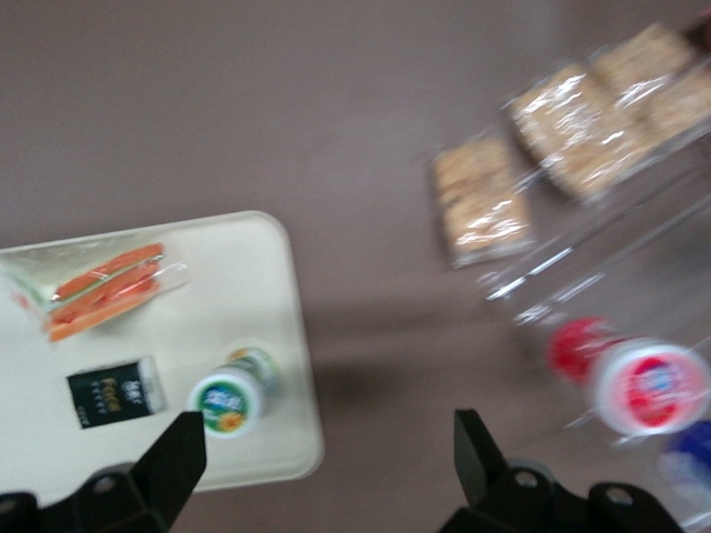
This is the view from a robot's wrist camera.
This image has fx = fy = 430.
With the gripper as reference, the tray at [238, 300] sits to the left.
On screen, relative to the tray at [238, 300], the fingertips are lower.
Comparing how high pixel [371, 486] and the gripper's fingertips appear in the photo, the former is lower.
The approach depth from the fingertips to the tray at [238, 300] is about 25.9 centimeters.
